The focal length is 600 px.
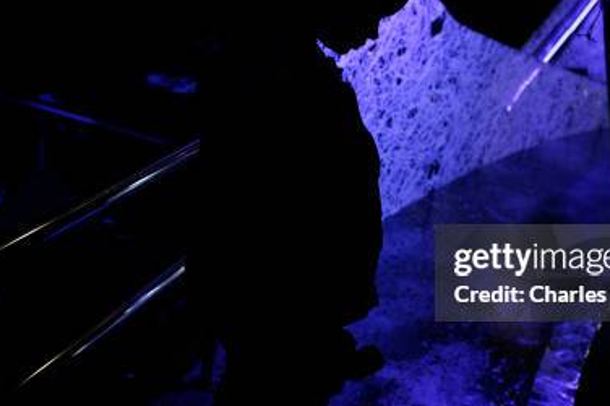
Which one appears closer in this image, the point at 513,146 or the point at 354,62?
the point at 354,62

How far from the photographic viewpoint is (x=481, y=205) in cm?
422

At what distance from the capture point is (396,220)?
3939 mm

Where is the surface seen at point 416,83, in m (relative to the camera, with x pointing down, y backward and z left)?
(-0.77, -3.79, -0.72)

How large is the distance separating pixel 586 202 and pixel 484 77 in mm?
1219

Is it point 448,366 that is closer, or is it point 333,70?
point 333,70

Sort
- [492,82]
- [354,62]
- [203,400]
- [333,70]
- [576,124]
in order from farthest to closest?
[576,124] > [492,82] > [354,62] > [203,400] > [333,70]

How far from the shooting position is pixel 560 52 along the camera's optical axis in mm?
4840

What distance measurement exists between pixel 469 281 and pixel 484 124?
1512 millimetres

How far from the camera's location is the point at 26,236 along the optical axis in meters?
1.60

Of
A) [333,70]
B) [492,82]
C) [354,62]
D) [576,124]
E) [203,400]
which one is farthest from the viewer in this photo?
[576,124]

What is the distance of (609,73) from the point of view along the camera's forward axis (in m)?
2.98

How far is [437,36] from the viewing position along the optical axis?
3886mm

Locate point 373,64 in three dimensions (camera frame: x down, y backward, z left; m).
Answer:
(-0.82, -3.46, -0.41)

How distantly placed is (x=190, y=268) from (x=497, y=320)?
213 cm

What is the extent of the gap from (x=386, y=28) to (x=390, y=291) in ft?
5.05

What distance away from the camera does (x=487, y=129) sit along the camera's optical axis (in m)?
4.54

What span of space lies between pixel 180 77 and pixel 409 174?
2.17 meters

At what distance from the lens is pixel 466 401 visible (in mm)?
2633

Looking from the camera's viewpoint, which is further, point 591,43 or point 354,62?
point 591,43

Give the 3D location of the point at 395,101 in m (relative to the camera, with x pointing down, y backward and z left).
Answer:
(-0.63, -3.66, -0.56)

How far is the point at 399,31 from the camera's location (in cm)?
357

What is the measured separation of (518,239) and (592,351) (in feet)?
3.53
